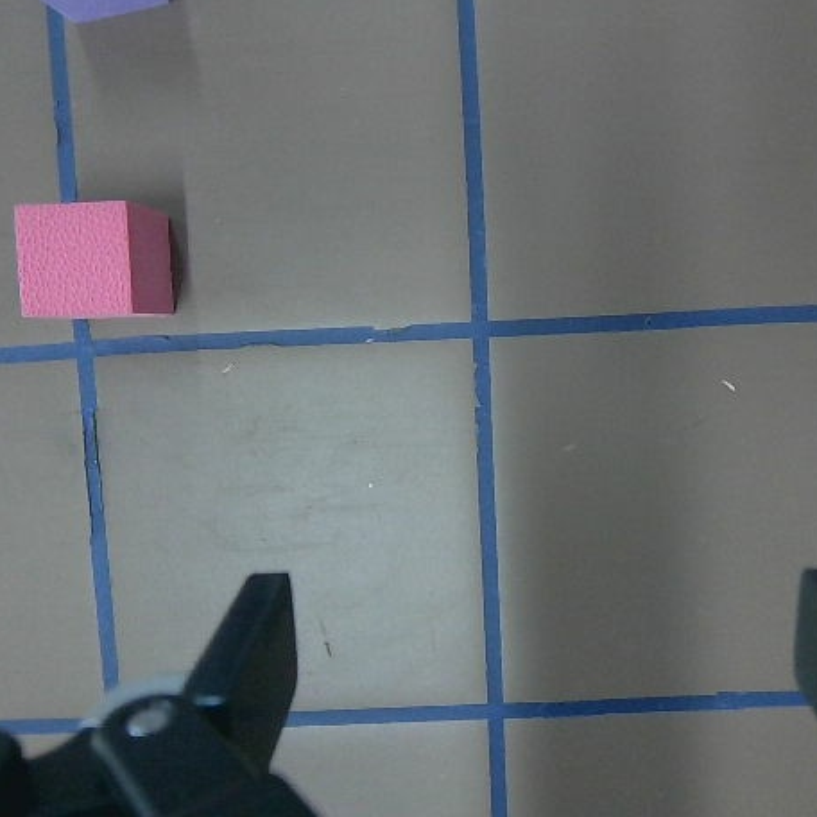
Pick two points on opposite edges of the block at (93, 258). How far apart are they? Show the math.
Actual span ≈ 5.9 cm
Opposite edges: (91, 203), (96, 318)
Span in the image = √((96 − 91)² + (318 − 203)²) = 115 px
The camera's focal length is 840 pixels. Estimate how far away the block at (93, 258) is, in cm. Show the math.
Distance from the camera = focal length × actual span / span in the image = 840 × 5.9 / 115 = 43.1 cm
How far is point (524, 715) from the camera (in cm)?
51.8
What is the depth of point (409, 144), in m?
0.488
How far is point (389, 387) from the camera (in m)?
0.501
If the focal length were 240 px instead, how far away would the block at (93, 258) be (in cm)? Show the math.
Distance from the camera = focal length × actual span / span in the image = 240 × 5.9 / 115 = 12.3 cm
